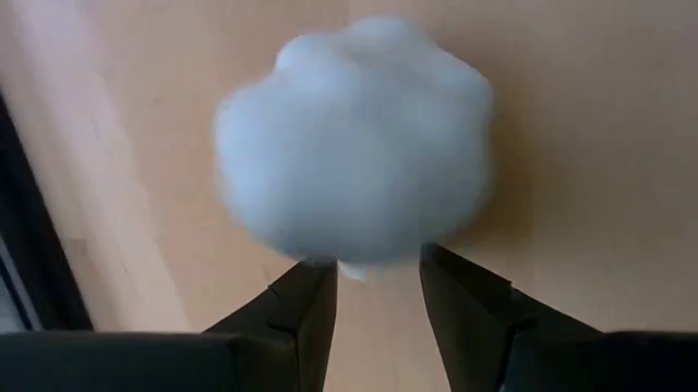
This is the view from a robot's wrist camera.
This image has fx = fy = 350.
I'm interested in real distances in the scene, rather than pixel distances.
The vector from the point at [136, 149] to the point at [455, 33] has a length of 0.124 m.
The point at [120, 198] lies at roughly 0.151 m from the camera.
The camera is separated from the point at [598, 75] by 0.087 m.
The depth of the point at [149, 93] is 0.129 m.
